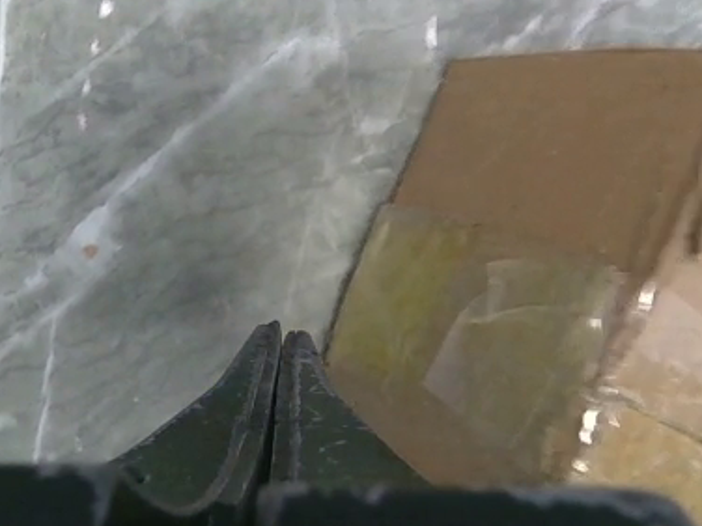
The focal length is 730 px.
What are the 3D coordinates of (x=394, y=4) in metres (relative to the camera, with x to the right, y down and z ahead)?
(0.013, -0.079, 0.224)

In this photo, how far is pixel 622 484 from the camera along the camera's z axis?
0.156 m

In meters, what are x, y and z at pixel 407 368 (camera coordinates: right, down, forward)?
(0.015, 0.028, 0.194)

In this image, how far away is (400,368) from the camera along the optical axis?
0.644ft

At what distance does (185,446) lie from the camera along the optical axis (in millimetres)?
85

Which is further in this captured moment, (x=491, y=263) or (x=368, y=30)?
(x=368, y=30)

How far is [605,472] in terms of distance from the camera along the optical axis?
0.153 m

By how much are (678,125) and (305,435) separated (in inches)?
4.36

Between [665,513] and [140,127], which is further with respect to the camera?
[140,127]

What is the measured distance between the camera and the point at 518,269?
0.566 feet

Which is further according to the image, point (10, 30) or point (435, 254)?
point (435, 254)

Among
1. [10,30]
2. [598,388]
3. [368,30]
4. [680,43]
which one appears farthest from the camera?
[680,43]

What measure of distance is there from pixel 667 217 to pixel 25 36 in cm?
15.4

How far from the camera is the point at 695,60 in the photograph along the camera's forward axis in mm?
158

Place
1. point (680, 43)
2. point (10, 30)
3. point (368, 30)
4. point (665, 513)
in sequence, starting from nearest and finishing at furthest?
point (665, 513) < point (10, 30) < point (368, 30) < point (680, 43)

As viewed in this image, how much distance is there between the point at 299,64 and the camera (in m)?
0.213

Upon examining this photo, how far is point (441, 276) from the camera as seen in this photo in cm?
19.5

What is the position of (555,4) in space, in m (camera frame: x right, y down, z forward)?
(0.070, -0.089, 0.253)

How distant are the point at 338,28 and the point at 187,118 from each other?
0.054m

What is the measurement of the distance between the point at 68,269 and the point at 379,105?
10.5 centimetres

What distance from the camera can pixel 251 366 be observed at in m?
0.116

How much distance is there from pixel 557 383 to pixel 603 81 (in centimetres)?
7.6
